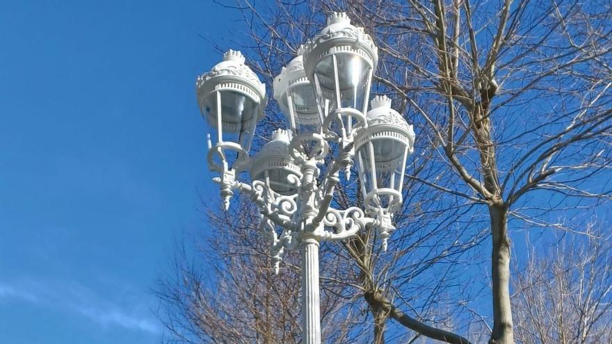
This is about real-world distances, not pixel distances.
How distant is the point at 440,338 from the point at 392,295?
7.89 ft

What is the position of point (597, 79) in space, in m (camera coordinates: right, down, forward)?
(2.82, -0.90, 6.83)

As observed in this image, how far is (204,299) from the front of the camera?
1288 centimetres

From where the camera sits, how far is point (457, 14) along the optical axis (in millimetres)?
7945

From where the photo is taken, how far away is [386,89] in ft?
33.8

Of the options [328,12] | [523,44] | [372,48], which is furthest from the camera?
[328,12]

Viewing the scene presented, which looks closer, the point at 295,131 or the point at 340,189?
the point at 295,131

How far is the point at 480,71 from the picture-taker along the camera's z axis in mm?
7562

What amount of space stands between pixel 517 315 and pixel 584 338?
254 cm

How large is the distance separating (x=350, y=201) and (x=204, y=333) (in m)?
3.88

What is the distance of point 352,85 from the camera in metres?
4.54

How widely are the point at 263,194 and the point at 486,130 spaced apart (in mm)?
3956

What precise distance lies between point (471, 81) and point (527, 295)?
6.17 metres

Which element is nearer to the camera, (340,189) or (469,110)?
(469,110)

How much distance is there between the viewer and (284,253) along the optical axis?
1173 centimetres

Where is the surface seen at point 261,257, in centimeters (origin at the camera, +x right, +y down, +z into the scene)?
(-79, 150, 1235)

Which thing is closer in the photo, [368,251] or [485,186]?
[485,186]

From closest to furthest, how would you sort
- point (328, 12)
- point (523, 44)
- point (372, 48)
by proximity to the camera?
point (372, 48) < point (523, 44) < point (328, 12)

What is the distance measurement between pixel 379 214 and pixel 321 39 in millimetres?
1297

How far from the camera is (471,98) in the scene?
25.0 ft

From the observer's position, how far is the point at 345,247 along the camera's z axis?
10031mm

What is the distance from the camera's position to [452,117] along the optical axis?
7.84 metres

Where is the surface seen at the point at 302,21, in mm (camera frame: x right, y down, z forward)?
(-55, -2167, 10156)
